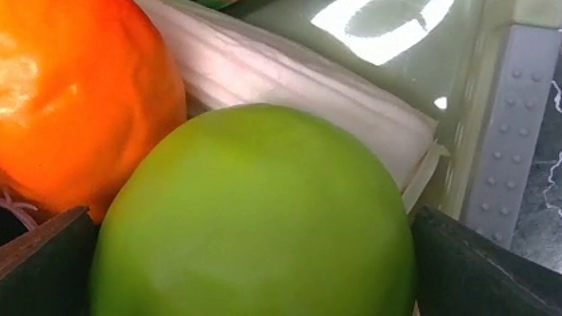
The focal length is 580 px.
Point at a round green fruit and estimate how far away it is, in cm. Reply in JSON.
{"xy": [251, 290], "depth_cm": 10.9}
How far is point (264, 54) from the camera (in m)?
0.18
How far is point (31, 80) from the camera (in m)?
0.13
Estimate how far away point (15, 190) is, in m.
0.14
